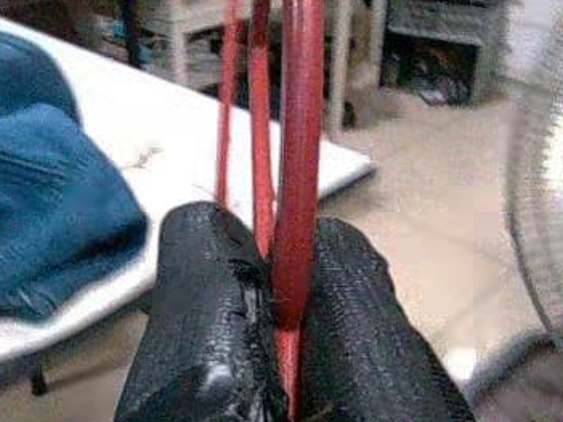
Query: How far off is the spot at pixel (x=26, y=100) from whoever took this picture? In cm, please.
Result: Roughly 40.1 centimetres from the viewpoint.
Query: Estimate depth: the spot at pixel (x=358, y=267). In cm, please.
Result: The camera is 7.8 centimetres from the spot at pixel (x=358, y=267).
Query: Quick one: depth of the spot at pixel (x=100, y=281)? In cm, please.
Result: Roughly 33.3 centimetres from the viewpoint.
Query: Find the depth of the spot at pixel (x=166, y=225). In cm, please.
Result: Roughly 8.9 centimetres.
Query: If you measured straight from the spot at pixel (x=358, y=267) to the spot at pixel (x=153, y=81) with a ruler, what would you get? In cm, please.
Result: Straight line: 54.8 centimetres.
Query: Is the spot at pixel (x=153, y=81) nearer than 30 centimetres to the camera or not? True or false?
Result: false
